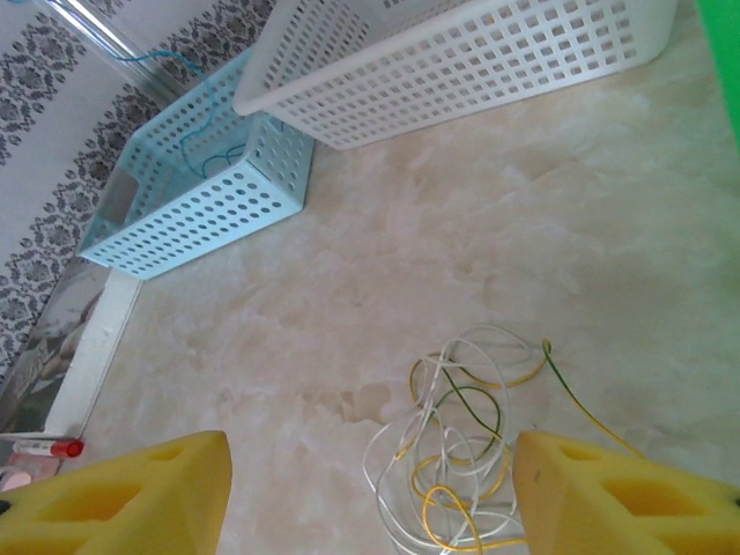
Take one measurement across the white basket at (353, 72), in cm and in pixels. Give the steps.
Real size ≈ 29.2 cm
Opposite edges: (243, 74), (607, 74)
Size in pixels = 607 − 243 = 364 px
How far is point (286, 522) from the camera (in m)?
0.286
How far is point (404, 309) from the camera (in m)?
0.312
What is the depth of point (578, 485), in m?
0.068
